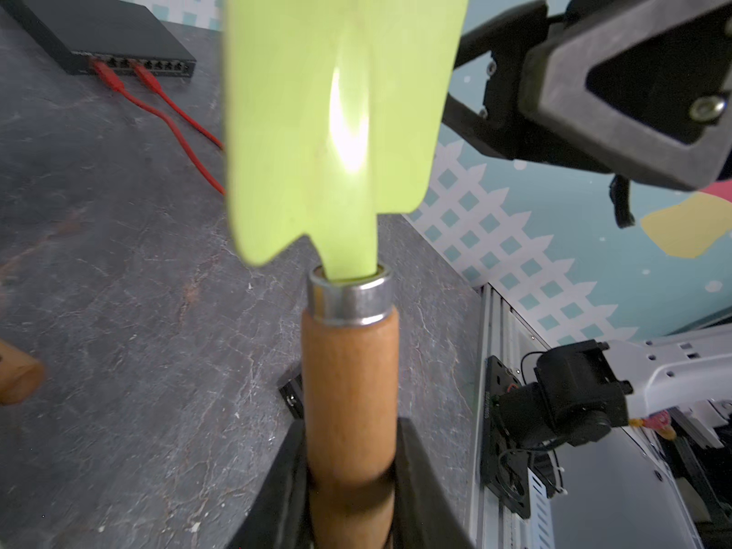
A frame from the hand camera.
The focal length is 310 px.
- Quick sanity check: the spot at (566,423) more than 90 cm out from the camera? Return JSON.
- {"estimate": false}
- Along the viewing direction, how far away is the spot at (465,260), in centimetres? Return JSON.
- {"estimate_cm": 69.5}
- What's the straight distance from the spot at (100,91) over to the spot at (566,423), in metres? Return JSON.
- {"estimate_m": 0.619}
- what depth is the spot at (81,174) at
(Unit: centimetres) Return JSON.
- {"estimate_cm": 24.9}
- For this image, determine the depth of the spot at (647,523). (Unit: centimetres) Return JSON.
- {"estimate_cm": 54.9}
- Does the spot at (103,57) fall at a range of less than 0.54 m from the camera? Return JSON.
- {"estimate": true}
